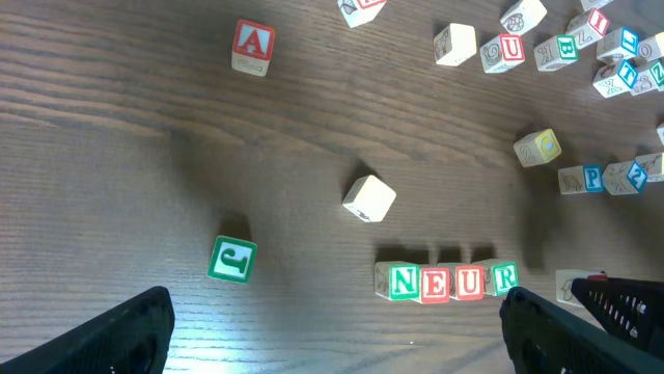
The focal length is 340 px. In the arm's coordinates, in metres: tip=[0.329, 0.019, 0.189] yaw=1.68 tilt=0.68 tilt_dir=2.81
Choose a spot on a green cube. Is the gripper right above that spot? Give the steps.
Green cube: at (233, 254)
Spot straight below the gripper: (255, 260)
Offset right in the picture ≈ -0.018 m
Offset up in the picture ≈ 0.007 m
Picture right, in the arm's axes = (cos(yaw), sin(yaw)) = (cos(1.68), sin(1.68)) = (-0.109, 0.994)
Picture up, in the arm's axes = (-sin(yaw), cos(yaw)) = (-0.994, -0.109)
Move = offset right × picture right + offset up × picture up = -0.018 × (-0.109, 0.994) + 0.007 × (-0.994, -0.109) = (-0.005, -0.019) m
New position = tip + move = (0.329, 0.019) + (-0.005, -0.019) = (0.324, 0.000) m
Distance to move = √((-0.005)² + (-0.019)²) = 0.01965 m
Lined up (within 0.02 m)? 0.01965 < 0.02, so yes
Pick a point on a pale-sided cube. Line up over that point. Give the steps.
Pale-sided cube: at (454, 43)
Spot straight below the gripper: (255, 260)
Offset right in the picture ≈ 0.181 m
Offset up in the picture ≈ 0.213 m
Picture right, in the arm's axes = (cos(yaw), sin(yaw)) = (cos(1.68), sin(1.68)) = (-0.109, 0.994)
Picture up, in the arm's axes = (-sin(yaw), cos(yaw)) = (-0.994, -0.109)
Move = offset right × picture right + offset up × picture up = 0.181 × (-0.109, 0.994) + 0.213 × (-0.994, -0.109) = (-0.231, 0.157) m
New position = tip + move = (0.329, 0.019) + (-0.231, 0.157) = (0.098, 0.176) m
Distance to move = √((-0.231)² + 0.157²) = 0.279 m
Lined up already (within 0.02 m)? 0.279 ≥ 0.02, so no
